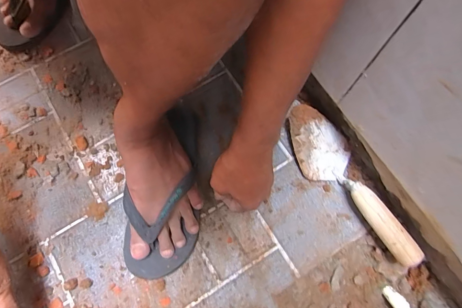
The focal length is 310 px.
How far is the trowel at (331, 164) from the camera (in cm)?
47.0
